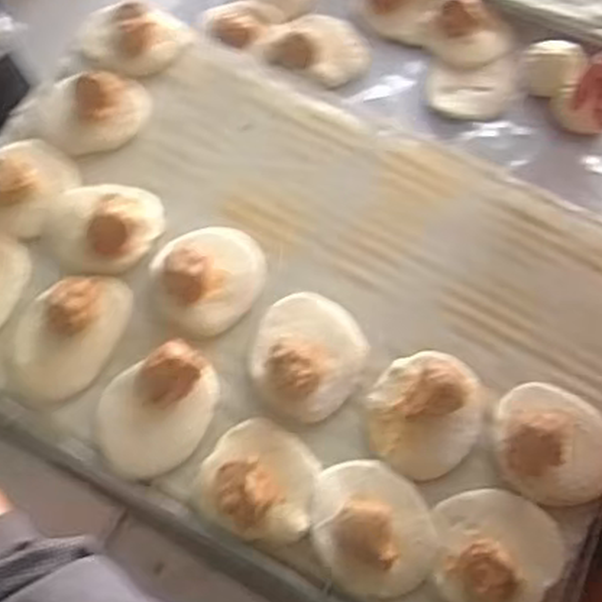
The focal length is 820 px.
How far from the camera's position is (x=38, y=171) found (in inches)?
27.62

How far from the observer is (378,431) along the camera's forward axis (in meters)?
0.633

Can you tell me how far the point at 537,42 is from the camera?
33.01 inches

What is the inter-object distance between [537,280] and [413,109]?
23.4 cm

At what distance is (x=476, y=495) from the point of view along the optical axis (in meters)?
0.622

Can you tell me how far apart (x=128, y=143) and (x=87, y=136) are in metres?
0.037

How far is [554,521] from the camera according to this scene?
2.041 feet

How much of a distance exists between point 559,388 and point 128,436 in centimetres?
34.5

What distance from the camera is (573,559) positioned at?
61.3cm

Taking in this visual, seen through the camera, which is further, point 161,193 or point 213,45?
point 213,45

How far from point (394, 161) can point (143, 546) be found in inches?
15.56

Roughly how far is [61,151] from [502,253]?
404 mm

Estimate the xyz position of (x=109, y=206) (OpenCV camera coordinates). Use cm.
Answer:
(-16.3, -8.0, 68.5)

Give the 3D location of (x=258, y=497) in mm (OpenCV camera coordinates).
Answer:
(-31, 140, 584)

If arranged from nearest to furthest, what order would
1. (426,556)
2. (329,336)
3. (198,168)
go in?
(426,556) → (329,336) → (198,168)

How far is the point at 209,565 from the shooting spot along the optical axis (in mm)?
609

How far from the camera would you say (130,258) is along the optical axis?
0.688m

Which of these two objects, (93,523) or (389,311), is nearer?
(93,523)

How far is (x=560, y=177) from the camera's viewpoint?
792 mm

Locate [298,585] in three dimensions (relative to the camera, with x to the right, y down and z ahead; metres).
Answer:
(-0.002, 0.208, 0.601)

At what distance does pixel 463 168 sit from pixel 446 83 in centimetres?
13.9

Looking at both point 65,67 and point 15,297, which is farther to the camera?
point 65,67

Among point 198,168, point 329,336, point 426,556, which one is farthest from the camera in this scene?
point 198,168
